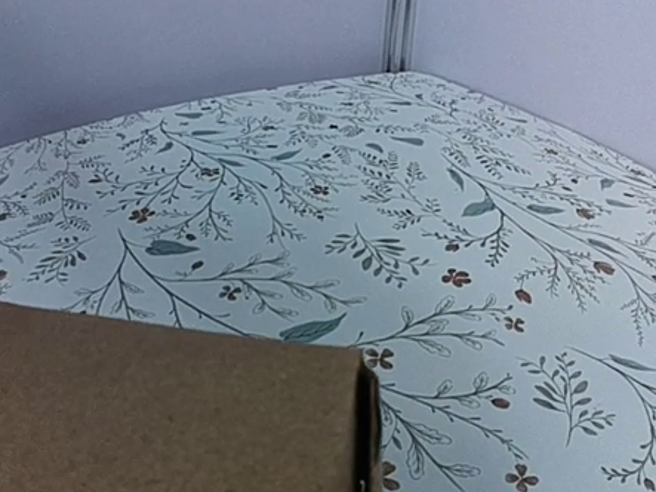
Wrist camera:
**Question:** i need the depth for the spot at pixel <253, 163>
**Answer:** 15.7 in.

**Question:** i need the depth for the spot at pixel <576, 491>
**Answer:** 6.4 in.

**Question:** i need the depth for the spot at pixel <538, 271>
**Answer:** 11.2 in.

**Question:** i need the depth for the spot at pixel <80, 58>
**Answer:** 19.1 in.

**Question:** i need the depth for the spot at pixel <538, 141>
**Answer:** 18.8 in.

**Question:** i need the depth for the spot at pixel <527, 466>
**Answer:** 6.8 in.

**Question:** camera to the spot at pixel <2, 206> distance pls
**Answer:** 13.2 in.

